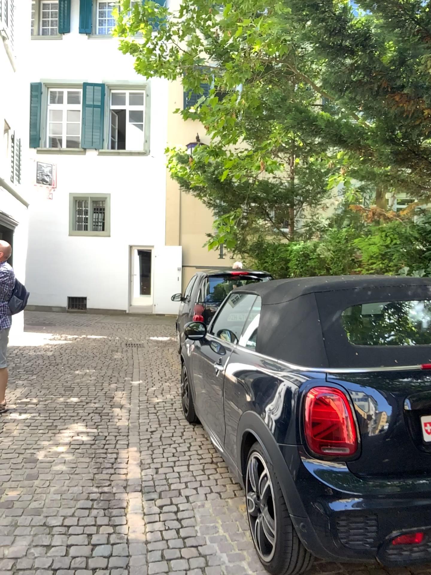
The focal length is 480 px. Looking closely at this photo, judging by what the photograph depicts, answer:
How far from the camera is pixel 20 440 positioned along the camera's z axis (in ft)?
13.1

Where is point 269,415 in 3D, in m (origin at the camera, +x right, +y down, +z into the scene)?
(0.24, 0.59, 2.19)

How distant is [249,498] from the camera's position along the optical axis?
2535 mm

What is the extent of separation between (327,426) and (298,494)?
30 cm

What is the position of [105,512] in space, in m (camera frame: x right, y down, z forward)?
(-0.67, 1.36, 2.90)

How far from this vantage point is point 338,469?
1.97 meters

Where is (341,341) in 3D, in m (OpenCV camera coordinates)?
(0.59, 0.26, 2.27)

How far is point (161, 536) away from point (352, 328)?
5.09 ft

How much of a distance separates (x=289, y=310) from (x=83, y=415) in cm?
303

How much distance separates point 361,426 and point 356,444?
75 mm

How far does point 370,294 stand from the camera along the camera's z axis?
2533mm

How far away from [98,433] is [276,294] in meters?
2.46

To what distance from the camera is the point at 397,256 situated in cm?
461

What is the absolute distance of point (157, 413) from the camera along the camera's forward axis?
498 cm

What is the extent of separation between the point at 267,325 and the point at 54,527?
64.8 inches

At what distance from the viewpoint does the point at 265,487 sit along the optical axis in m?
2.28

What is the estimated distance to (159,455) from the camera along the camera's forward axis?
3.82m

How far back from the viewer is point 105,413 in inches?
193
